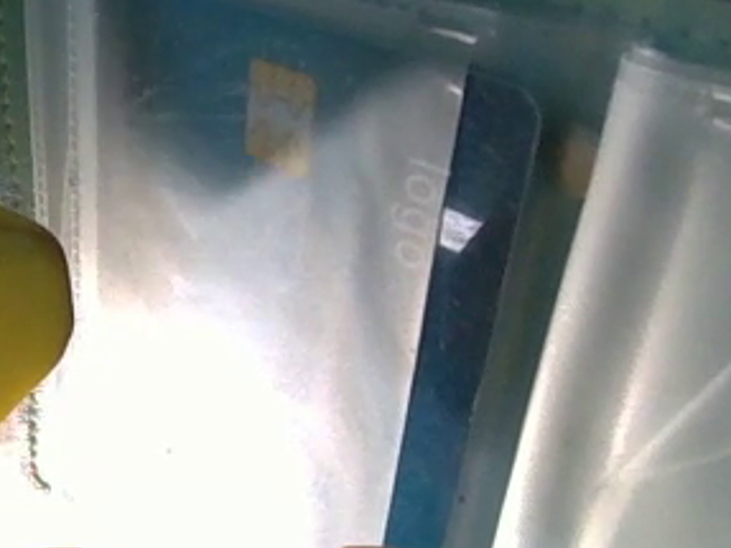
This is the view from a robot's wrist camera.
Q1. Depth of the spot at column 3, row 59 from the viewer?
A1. Roughly 139 mm

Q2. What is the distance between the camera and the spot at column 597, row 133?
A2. Roughly 87 mm

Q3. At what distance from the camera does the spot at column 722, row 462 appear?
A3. Roughly 88 mm

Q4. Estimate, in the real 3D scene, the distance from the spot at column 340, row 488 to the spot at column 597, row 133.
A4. Roughly 56 mm

